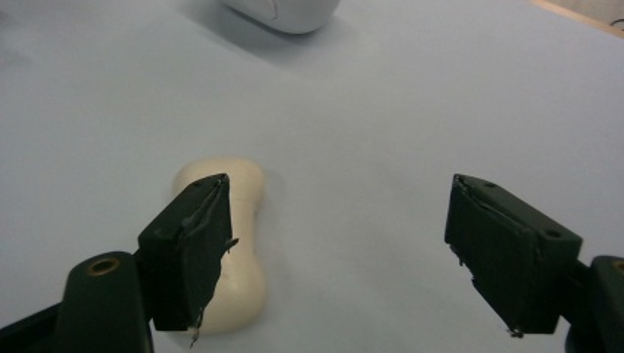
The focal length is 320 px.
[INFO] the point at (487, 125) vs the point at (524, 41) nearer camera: The point at (487, 125)
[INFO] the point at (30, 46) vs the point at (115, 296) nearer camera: The point at (115, 296)
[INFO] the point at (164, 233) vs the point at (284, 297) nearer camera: The point at (164, 233)
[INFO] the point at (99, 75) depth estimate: 9.7 inches
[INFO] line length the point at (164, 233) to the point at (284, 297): 4.7 inches
